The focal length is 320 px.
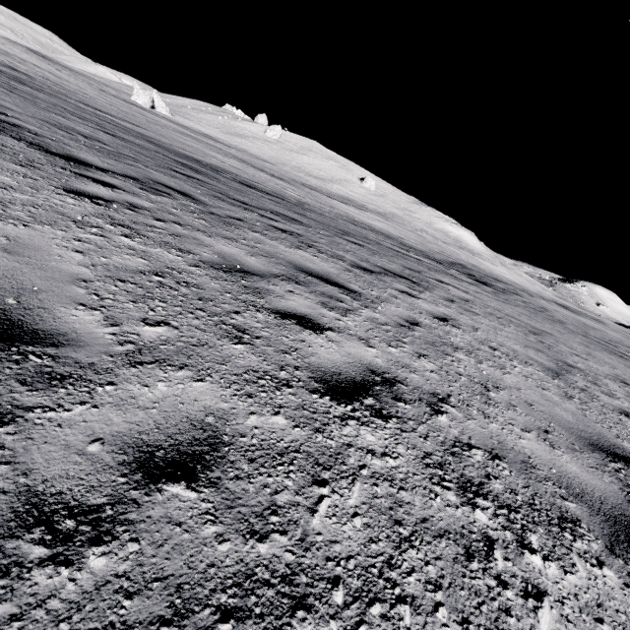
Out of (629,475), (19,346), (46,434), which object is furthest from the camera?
(629,475)

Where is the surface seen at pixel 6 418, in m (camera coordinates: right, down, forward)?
(-1.21, 0.41, 1.23)

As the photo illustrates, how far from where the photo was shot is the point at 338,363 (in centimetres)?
273

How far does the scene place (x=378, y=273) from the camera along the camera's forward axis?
24.8 feet

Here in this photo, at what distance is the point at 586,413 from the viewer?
169 inches

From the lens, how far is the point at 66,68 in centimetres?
4447

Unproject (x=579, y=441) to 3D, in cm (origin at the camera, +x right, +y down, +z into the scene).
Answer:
(281, 134, 335)

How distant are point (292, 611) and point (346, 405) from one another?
1271 mm

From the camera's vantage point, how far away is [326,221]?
13750 millimetres

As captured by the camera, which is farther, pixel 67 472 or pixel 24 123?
pixel 24 123

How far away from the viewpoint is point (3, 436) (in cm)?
117

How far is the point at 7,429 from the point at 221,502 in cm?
86

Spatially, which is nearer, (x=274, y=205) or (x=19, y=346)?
(x=19, y=346)

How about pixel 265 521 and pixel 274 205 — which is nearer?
pixel 265 521

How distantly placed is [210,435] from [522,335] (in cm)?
861

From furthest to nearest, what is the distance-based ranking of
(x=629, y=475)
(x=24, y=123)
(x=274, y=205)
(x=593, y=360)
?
(x=274, y=205) → (x=593, y=360) → (x=24, y=123) → (x=629, y=475)

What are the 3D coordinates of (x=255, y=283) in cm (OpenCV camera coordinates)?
(-69, -36, 363)

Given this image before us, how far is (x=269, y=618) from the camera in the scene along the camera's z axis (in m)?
1.01

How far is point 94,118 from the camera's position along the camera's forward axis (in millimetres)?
13047

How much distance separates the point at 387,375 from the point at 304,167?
215ft

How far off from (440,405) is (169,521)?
234cm

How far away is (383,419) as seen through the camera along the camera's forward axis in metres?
2.26

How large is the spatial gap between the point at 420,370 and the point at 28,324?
125 inches
